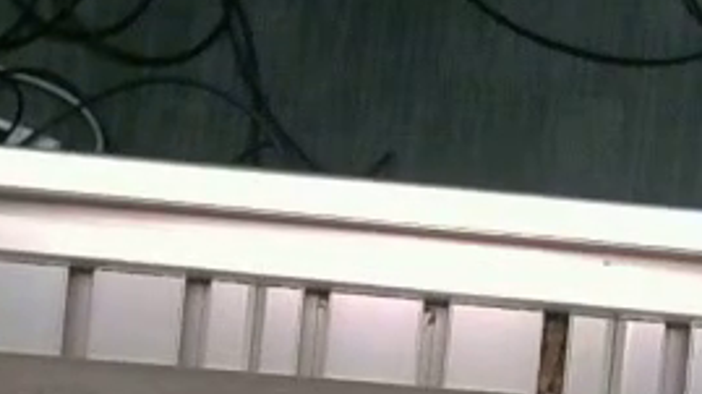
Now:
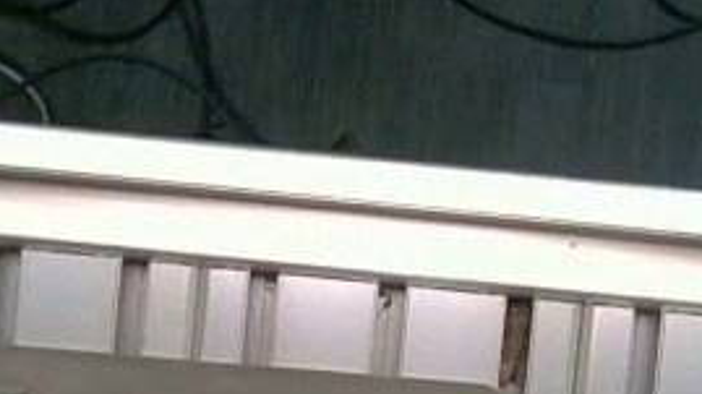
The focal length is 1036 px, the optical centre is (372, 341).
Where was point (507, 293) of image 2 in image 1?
[544, 309]
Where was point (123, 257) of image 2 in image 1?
[187, 276]
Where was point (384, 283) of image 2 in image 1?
[429, 300]
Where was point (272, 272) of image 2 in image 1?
[325, 290]
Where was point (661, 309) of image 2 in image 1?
[691, 324]
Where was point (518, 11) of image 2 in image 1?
[559, 30]
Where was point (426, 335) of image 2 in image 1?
[468, 348]
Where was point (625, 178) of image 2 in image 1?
[666, 193]
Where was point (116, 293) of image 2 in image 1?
[180, 310]
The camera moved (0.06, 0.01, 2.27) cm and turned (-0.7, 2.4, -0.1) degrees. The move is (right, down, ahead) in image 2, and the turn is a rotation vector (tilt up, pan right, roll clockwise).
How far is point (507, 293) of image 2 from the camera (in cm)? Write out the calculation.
Same point in image 1: (544, 309)
Lens distortion: small
With the camera's turn undone = (544, 309) rotated by (0.7, -2.4, 0.1) degrees = (500, 297)
Shift in x = 500 − 507 = -7 px, too small to triangulate
Depth ≈ 32.1 cm
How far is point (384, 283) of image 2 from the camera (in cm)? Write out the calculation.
Same point in image 1: (429, 300)
Lens distortion: small
With the camera's turn undone = (429, 300) rotated by (0.7, -2.4, 0.1) degrees = (386, 287)
Shift in y = 287 − 283 = 4 px, too small to triangulate
Depth ≈ 32.0 cm
